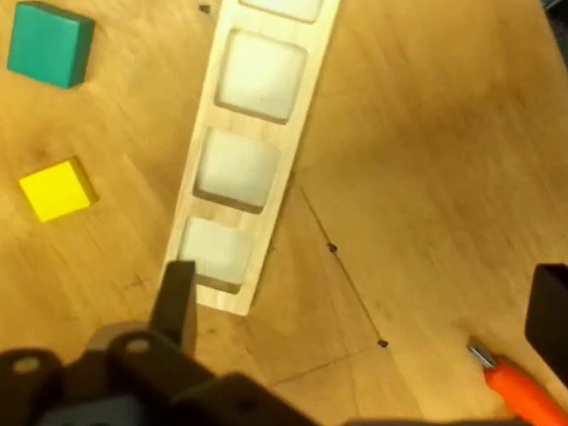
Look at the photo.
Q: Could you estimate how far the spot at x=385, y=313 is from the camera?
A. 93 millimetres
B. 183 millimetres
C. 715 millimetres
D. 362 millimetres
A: D
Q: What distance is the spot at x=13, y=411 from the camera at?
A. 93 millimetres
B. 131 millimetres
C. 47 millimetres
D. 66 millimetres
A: A
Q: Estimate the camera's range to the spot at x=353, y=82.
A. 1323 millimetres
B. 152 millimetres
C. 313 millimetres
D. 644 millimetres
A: C
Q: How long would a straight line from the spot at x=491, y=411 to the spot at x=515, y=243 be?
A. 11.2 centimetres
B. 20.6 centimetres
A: A
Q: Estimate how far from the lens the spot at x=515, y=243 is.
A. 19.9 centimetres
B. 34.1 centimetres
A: B
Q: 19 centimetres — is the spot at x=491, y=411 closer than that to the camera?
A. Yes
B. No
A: B
